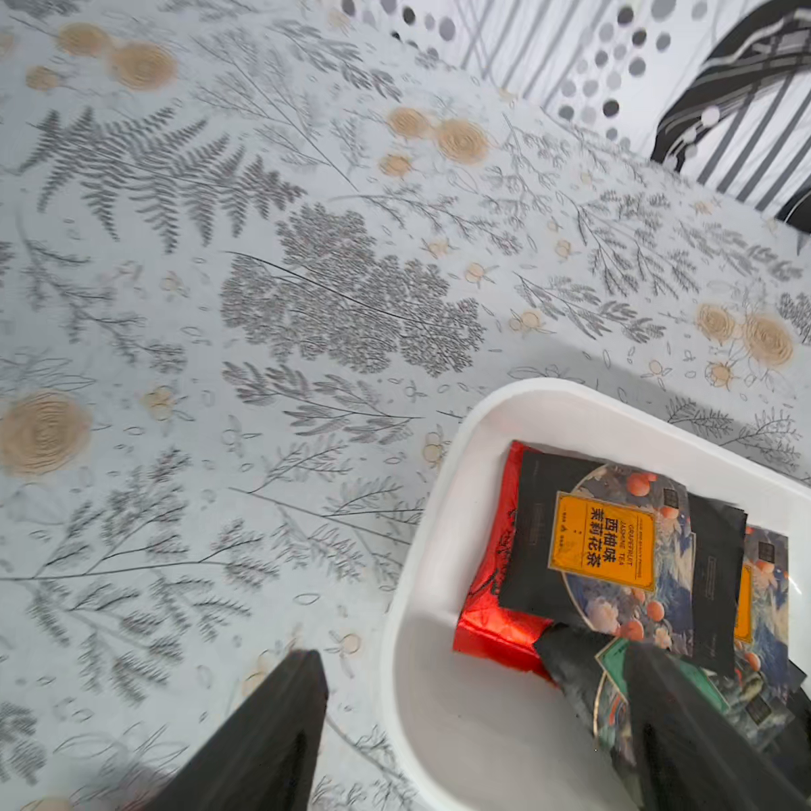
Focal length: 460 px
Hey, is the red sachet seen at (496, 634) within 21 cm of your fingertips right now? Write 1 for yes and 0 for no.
1
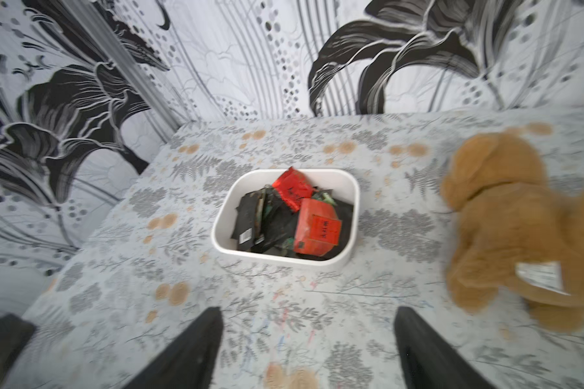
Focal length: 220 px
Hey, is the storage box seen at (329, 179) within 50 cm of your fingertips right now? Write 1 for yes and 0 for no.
1
